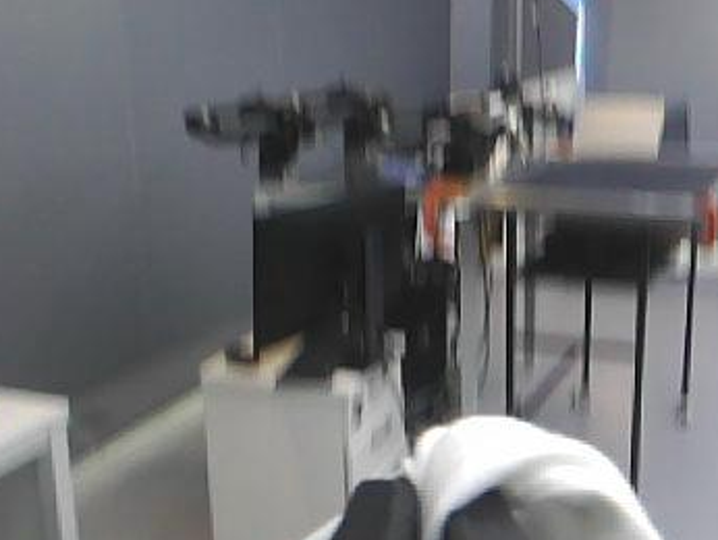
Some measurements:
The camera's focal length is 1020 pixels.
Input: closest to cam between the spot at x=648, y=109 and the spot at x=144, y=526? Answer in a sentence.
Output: The spot at x=144, y=526 is the nearer one.
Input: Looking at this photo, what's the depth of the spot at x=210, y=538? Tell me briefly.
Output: 9.0 ft from the camera.
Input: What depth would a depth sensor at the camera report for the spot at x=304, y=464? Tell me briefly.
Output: 7.9 ft, roughly.
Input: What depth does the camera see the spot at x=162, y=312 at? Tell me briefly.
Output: Roughly 11.3 ft.
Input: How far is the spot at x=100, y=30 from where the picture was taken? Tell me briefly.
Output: 9.7 ft.
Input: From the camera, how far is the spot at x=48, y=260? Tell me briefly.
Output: 9.7 ft or so.
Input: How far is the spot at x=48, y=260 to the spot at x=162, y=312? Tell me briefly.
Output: Estimated: 1.8 ft.
